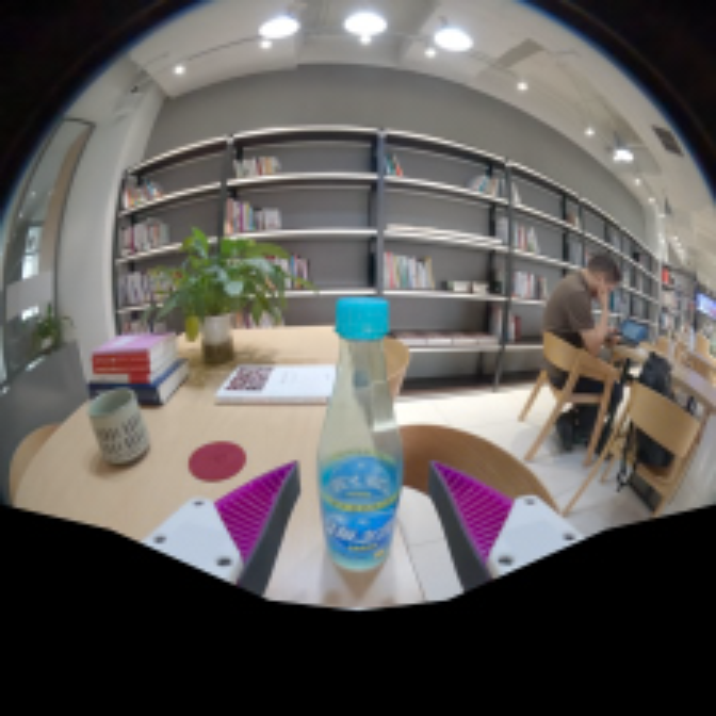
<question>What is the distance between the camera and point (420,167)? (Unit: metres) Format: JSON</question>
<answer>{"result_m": 1.86}</answer>
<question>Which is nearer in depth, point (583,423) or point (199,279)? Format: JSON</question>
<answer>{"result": "point (199,279)"}</answer>
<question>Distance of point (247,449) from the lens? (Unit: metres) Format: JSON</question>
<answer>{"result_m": 0.37}</answer>
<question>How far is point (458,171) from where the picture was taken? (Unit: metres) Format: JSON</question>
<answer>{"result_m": 1.90}</answer>
